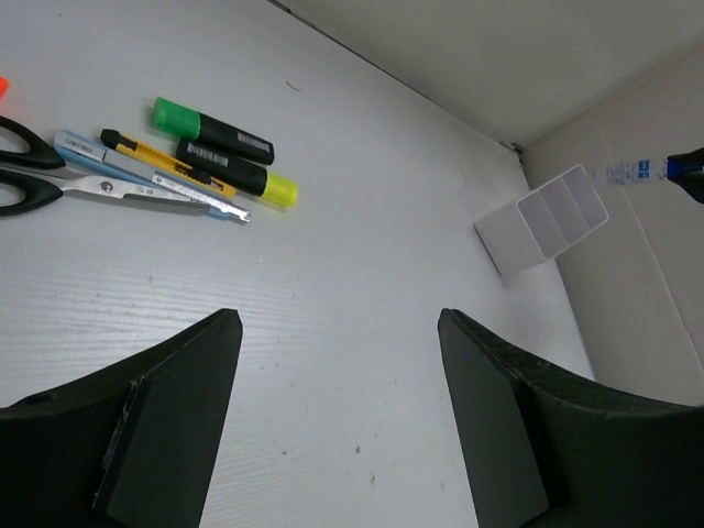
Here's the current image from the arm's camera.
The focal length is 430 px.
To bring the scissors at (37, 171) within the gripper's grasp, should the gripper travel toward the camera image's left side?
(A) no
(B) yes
B
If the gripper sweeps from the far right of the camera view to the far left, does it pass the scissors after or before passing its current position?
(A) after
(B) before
A
